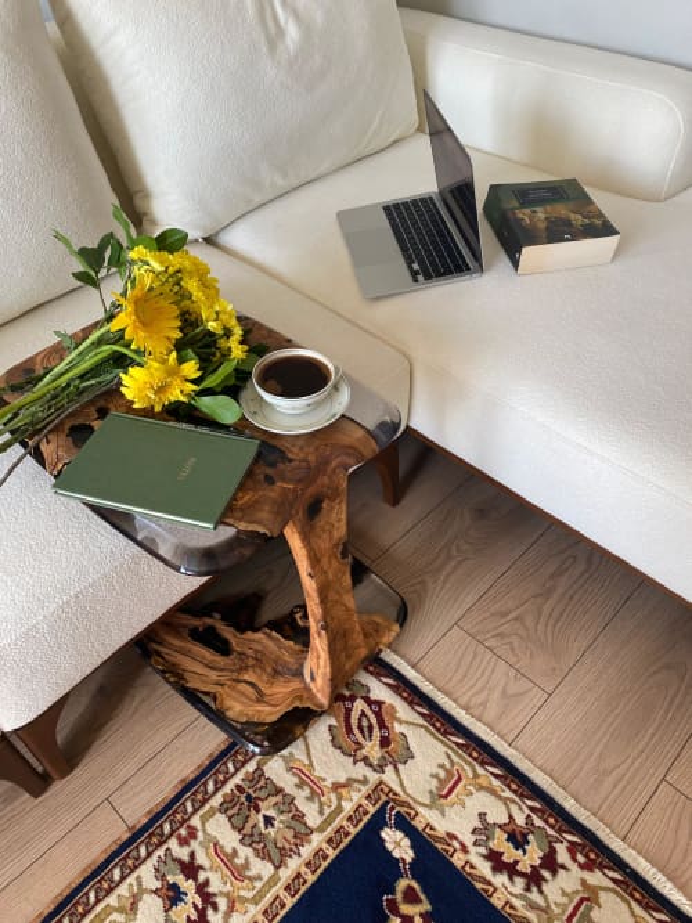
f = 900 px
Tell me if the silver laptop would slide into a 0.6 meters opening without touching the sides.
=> yes
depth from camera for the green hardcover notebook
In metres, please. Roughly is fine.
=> 0.9
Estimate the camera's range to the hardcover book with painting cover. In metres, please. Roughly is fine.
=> 1.3
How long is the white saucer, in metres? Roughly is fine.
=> 0.1
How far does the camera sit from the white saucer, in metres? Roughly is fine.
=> 1.0
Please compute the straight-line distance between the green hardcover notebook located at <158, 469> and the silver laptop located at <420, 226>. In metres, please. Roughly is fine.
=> 0.6
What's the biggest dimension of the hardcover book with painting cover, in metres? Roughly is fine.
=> 0.2
